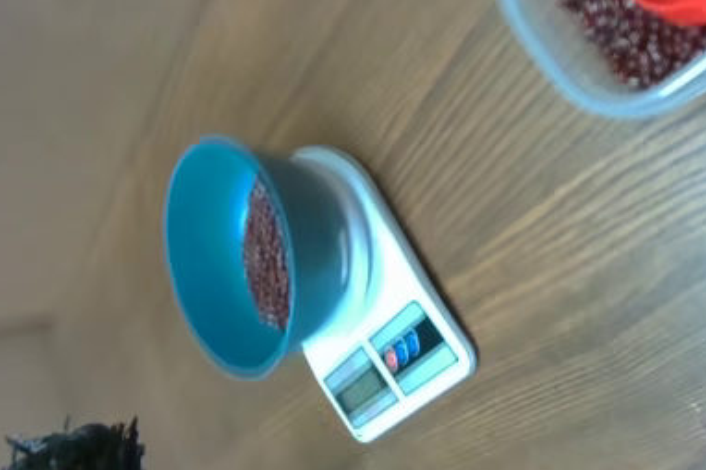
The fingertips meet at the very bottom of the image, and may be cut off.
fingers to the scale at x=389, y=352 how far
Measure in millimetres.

353 mm

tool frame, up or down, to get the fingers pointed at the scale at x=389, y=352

down

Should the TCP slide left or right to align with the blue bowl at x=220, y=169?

left

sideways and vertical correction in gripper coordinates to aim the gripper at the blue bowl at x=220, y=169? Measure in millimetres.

left 162 mm; down 71 mm

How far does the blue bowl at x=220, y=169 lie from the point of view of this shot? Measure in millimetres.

455 mm

